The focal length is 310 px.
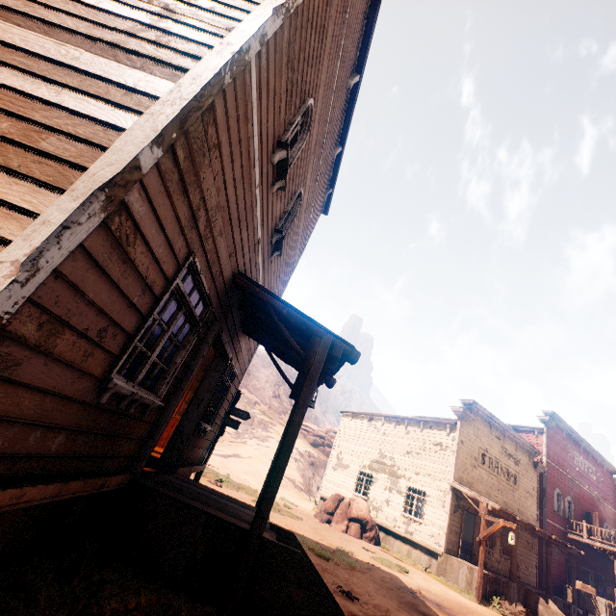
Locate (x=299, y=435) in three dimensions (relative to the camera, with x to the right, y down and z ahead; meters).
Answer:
(-1.25, 19.51, 47.12)

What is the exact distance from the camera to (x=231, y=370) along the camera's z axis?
25.4 feet

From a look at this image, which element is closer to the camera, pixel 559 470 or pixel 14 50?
pixel 14 50

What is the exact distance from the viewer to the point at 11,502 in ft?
6.75

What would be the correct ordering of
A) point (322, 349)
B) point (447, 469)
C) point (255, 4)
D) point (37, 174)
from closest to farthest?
point (37, 174), point (255, 4), point (322, 349), point (447, 469)

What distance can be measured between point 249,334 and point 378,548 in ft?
50.8

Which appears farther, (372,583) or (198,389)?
(372,583)

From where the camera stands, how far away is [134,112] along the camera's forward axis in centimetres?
228

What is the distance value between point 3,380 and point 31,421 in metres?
0.46

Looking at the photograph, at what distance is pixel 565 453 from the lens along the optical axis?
82.9ft

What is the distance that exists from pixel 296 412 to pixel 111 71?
3.99 metres

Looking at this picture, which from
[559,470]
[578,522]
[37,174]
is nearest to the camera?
[37,174]

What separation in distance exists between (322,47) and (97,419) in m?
6.13

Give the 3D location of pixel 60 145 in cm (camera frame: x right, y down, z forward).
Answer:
(-164, -108, 204)

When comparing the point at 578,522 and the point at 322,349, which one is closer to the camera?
the point at 322,349

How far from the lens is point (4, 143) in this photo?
2.01 m

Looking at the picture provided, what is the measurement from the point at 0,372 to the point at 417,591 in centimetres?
1258

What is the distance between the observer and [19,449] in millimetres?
2084

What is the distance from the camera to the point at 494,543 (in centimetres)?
1728

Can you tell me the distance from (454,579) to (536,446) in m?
15.1

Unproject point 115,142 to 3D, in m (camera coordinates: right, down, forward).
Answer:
(-1.30, -1.11, 2.08)

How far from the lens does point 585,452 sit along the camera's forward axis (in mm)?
27781

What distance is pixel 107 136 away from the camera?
7.00 feet
